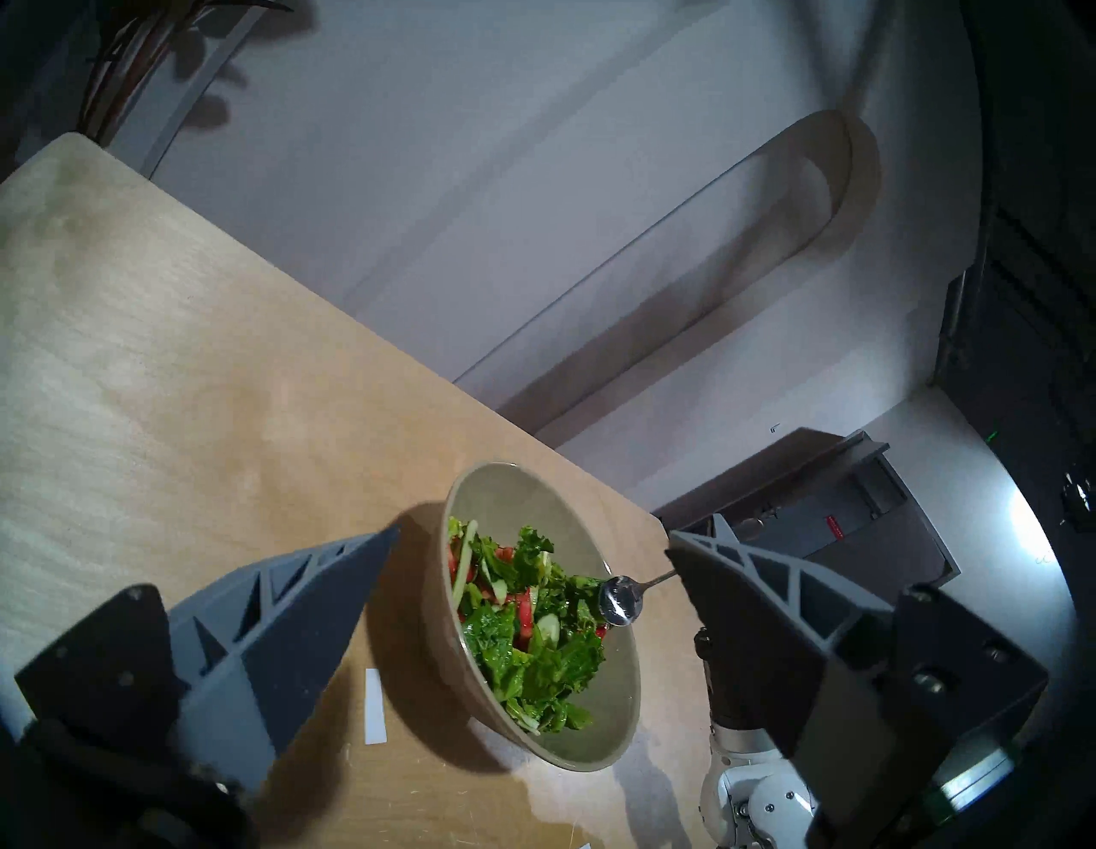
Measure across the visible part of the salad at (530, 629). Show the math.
Real span ≈ 13.7 cm
Endpoints: (521, 529), (541, 733)
Span in pixels = √((541 − 521)² + (733 − 529)²) = 205 px
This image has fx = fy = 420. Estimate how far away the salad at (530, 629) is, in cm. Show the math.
Distance from the camera = focal length × real span / span in pixels = 420 × 13.7 / 205 = 28.1 cm
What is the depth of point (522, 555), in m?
0.292
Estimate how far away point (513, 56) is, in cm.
110.8
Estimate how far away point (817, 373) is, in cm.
245.7
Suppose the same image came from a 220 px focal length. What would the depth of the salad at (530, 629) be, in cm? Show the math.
Distance from the camera = focal length × real span / span in pixels = 220 × 13.7 / 205 = 14.7 cm
